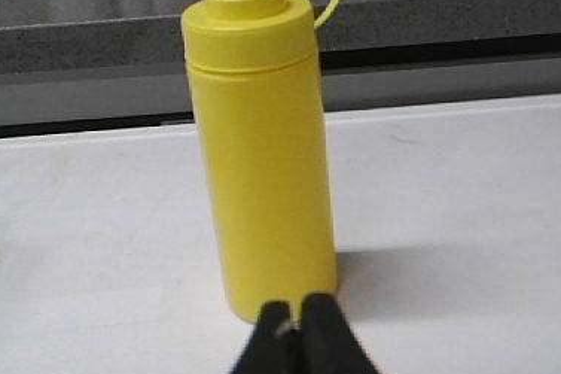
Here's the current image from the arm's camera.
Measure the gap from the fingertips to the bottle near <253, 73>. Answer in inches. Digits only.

8.8

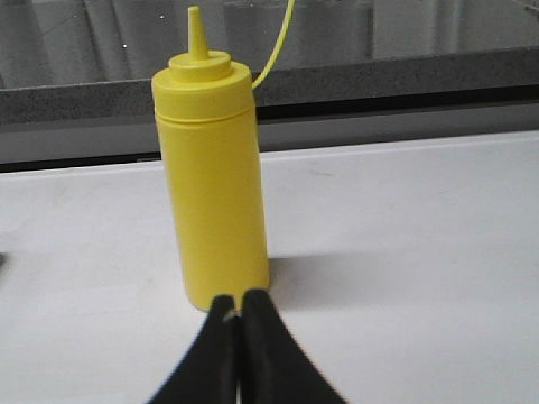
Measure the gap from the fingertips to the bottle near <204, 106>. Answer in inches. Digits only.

8.7

